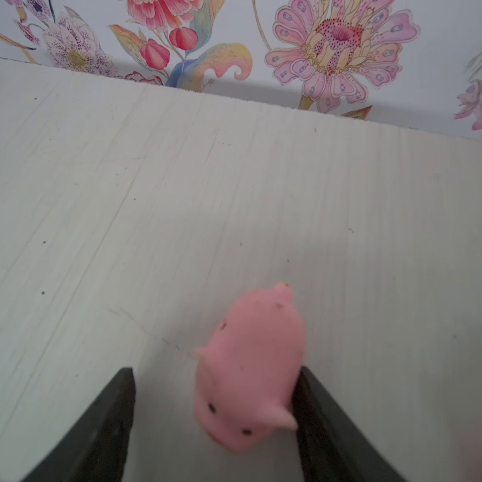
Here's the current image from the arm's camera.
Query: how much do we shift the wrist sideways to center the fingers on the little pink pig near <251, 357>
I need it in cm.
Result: 1.3 cm right
